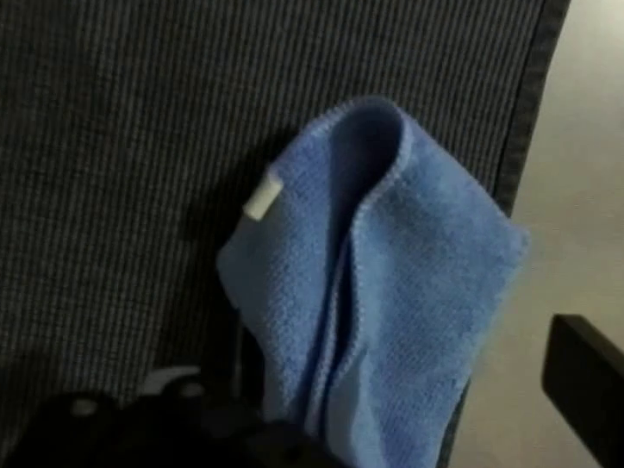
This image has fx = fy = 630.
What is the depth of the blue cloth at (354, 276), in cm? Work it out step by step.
Physical size ~ 8.4 cm
Endpoints: (258, 220), (478, 348)
Size in pixels = sqrt((478 - 258)**2 + (348 - 220)**2) = 255 px
Distance = focal length * physical size / size in pixels = 630 * 8.4 / 255 = 20.8 cm
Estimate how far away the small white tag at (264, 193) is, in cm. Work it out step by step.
Physical size ~ 1.5 cm
Endpoints: (249, 217), (276, 177)
Size in pixels = sqrt((276 - 249)**2 + (217 - 177)**2) = 48 px
Distance = focal length * physical size / size in pixels = 630 * 1.5 / 48 = 19.7 cm
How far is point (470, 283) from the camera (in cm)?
20.2
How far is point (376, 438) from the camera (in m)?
0.203
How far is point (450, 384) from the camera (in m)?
0.209
